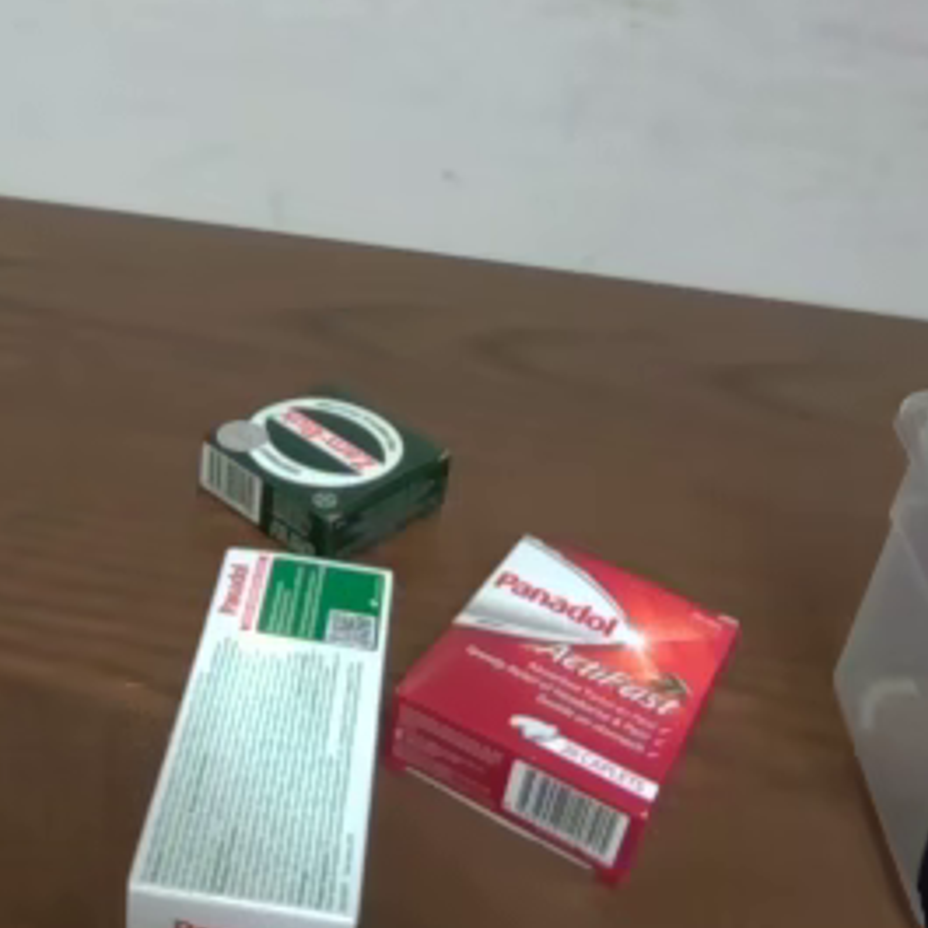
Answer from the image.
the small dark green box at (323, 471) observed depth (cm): 38
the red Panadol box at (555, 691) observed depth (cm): 30
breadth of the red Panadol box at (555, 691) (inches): 3
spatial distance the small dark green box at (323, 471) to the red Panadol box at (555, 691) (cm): 12
